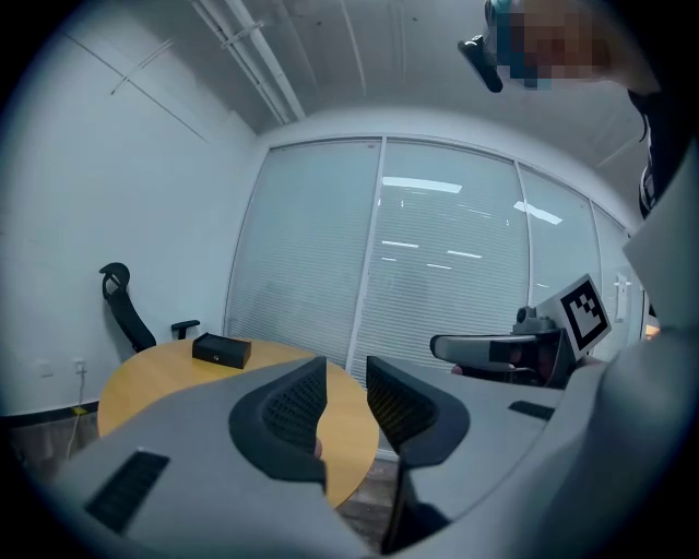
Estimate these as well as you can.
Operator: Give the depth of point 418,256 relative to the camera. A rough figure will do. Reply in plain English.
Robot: Its depth is about 1018mm.
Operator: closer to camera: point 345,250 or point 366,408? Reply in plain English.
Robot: That's point 366,408.
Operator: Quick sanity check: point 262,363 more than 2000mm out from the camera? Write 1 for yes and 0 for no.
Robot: 0
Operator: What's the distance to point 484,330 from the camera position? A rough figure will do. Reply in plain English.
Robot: About 876mm.
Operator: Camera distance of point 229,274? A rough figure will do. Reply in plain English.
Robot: Looks like 1291mm.
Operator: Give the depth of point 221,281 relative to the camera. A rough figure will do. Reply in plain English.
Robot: Maybe 1303mm.
